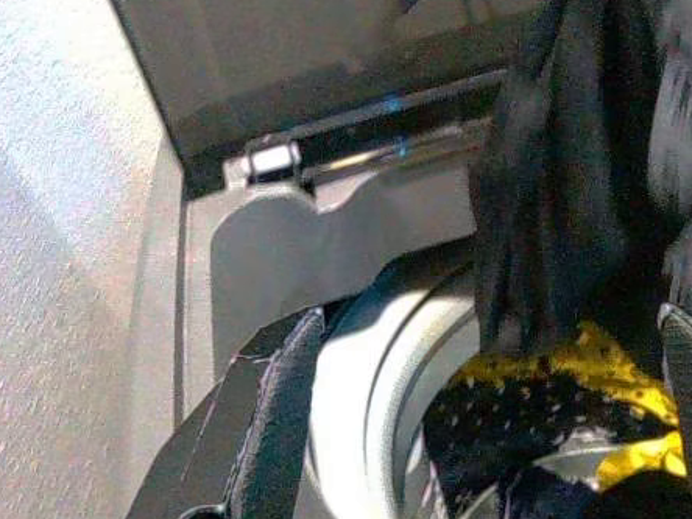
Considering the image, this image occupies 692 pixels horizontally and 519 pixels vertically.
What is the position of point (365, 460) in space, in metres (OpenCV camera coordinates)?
(0.012, 0.119, 0.379)

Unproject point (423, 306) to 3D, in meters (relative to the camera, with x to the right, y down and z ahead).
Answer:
(0.054, 0.032, 0.437)

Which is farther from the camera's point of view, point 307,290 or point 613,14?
point 307,290

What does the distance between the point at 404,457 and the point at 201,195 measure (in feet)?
0.823

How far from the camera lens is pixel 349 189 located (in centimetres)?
37.4

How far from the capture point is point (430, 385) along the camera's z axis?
488 mm

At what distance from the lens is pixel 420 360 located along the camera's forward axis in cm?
44.8

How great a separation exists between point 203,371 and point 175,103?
192 millimetres

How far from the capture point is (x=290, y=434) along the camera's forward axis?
0.093 meters

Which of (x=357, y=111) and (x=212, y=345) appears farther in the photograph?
(x=357, y=111)

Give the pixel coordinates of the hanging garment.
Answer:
[575, 187]

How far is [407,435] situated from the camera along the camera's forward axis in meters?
0.472

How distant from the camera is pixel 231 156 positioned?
0.367 metres

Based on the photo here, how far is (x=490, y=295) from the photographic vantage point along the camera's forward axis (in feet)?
1.040

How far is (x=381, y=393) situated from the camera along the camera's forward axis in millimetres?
414

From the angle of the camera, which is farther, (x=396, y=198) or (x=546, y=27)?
(x=396, y=198)

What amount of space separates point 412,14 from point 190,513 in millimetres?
349

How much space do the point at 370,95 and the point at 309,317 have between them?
1.008 ft
